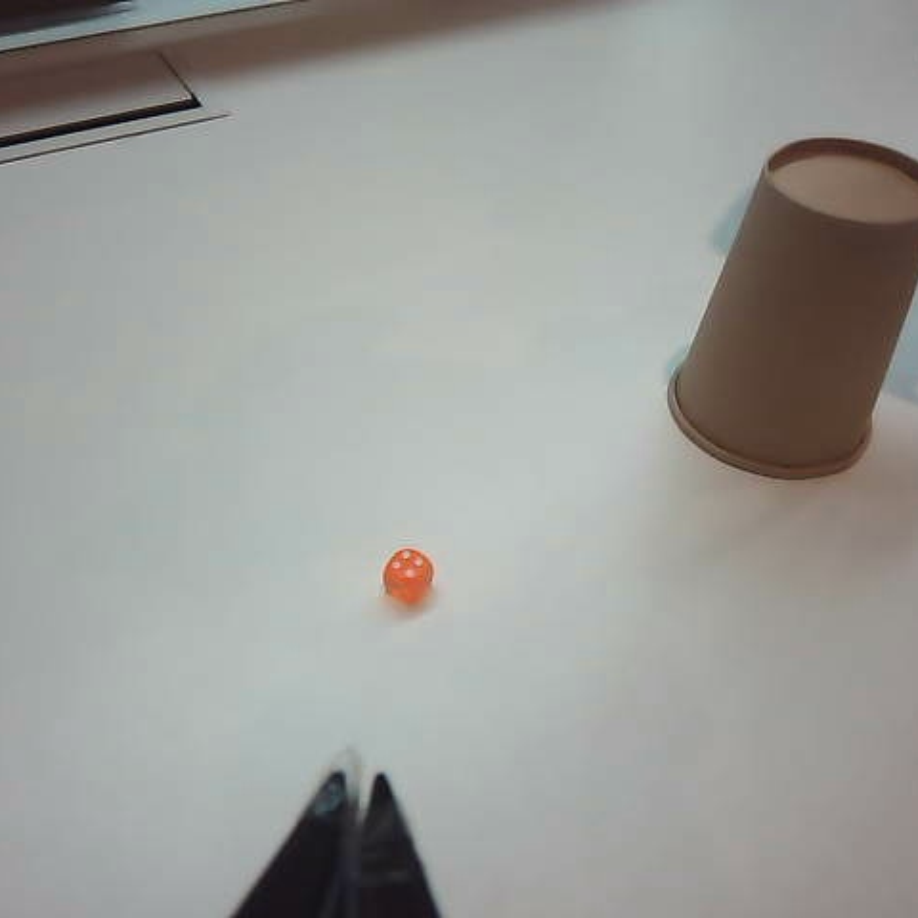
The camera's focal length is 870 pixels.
Give the lateral move that would center the gripper on the tan paper cup at (777, 383). About 0.117 metres to the right, I think.
In the approach direction, what's the distance between the fingertips and the tan paper cup at (777, 383)? About 0.195 metres.
